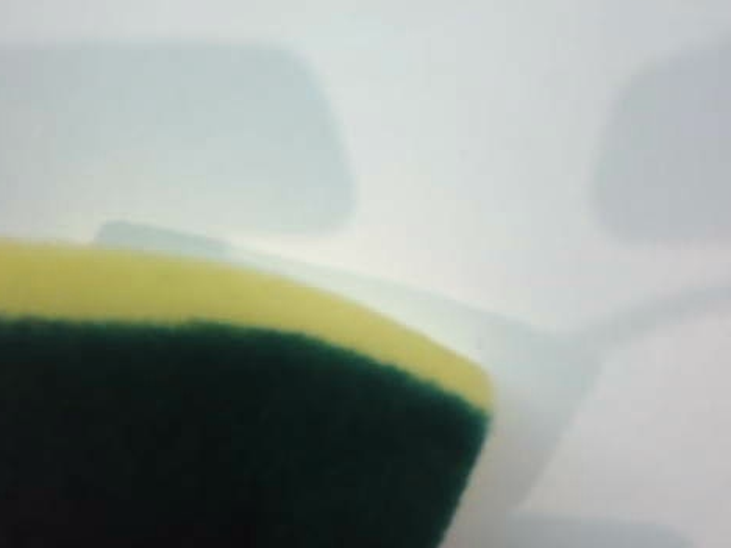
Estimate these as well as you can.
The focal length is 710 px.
Query: Are the camera and the spot at pixel 352,22 separated by more than 5.1 cm?
Result: Yep
Query: The spot at pixel 467,106: less than 6 cm from camera?
Result: Nope
Query: Camera distance of the spot at pixel 558,433 in centimeters? Leave out the unit.
Result: 9.9
Query: What depth would a depth sensor at the camera report for the spot at pixel 302,27 in centimeters? Leave out the unit.
Result: 10.0
Query: Less than 4 cm between the lens and the spot at pixel 574,49?
Result: Nope
Query: If I'm looking through this camera, how far away is the spot at pixel 208,36 in centimeters? Leave out the unit.
Result: 10.2
Query: For this image, determine the depth of the spot at pixel 566,116. Give it in centimeters. Leave out the unit.
Result: 9.6
Query: The spot at pixel 352,22 and the spot at pixel 574,49: distance in centimeters? Leave out the unit.
Result: 3.0
